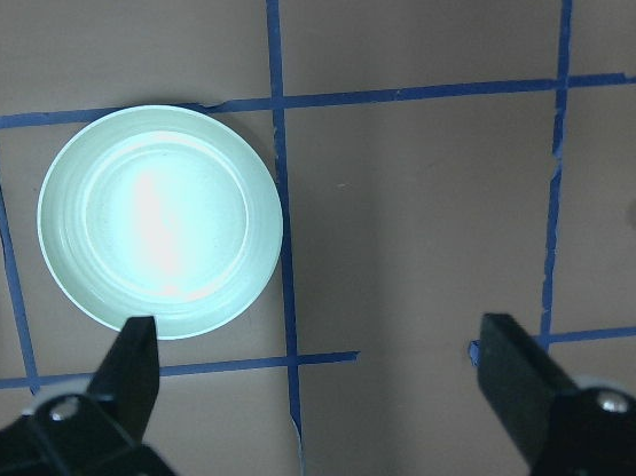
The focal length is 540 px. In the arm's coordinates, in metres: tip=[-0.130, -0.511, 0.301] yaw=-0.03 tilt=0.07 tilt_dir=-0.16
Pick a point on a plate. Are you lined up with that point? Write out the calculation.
Plate: pixel (161, 213)
Going straight down, the gripper lands at: (277, 170)
Gap right in the picture ≈ -0.098 m
Gap up in the picture ≈ -0.034 m
Picture right, in the arm's axes = (cos(yaw), sin(yaw)) = (cos(-0.03), sin(-0.03)) = (1.000, -0.030)
Picture up, in the arm's axes = (-sin(yaw), cos(yaw)) = (0.030, 1.000)
Move = gap right · picture right + gap up · picture up = -0.098 · (1.000, -0.030) + (-0.034) · (0.030, 1.000) = (-0.099, -0.031) m
Goal = tip + move = (-0.130, -0.511) + (-0.099, -0.031) = (-0.229, -0.542) m
Distance to move = √((-0.099)² + (-0.031)²) = 0.104 m
Lined up (within 0.02 m)? 0.104 ≥ 0.02, so no
